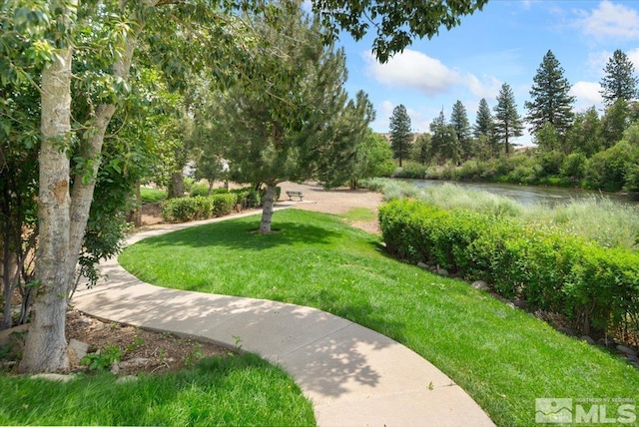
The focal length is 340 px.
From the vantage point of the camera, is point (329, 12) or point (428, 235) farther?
point (428, 235)

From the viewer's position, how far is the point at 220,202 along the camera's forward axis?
51.0 feet

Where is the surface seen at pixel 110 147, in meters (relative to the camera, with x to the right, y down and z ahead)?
(-2.06, -0.65, 3.35)

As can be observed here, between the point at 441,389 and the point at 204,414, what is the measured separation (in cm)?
167

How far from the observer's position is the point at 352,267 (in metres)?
5.96

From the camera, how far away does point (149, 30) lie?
3.62 meters

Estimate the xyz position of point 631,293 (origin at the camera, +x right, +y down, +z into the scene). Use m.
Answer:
(3.29, 0.85, 3.58)

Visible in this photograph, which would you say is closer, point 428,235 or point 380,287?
point 380,287

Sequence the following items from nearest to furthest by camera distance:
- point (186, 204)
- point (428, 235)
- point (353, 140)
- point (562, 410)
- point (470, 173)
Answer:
point (562, 410)
point (428, 235)
point (353, 140)
point (186, 204)
point (470, 173)

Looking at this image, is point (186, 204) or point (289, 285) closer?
point (289, 285)

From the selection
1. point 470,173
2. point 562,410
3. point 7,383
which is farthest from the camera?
point 470,173

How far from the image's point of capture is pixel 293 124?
14.9ft

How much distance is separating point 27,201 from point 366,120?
8.75m

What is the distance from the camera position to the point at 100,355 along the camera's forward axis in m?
2.82

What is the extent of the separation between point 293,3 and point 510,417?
561 centimetres

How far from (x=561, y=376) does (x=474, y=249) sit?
3.23 m

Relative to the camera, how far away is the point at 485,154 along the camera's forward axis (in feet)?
188

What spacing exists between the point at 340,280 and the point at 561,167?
41.2 meters

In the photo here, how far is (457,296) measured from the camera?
4984mm

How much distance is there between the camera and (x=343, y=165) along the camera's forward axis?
10039 millimetres

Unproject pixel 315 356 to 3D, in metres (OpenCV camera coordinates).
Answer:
(-0.04, 1.26, 2.98)

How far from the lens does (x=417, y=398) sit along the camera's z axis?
2.40m

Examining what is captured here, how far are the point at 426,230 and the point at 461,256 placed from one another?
104 cm
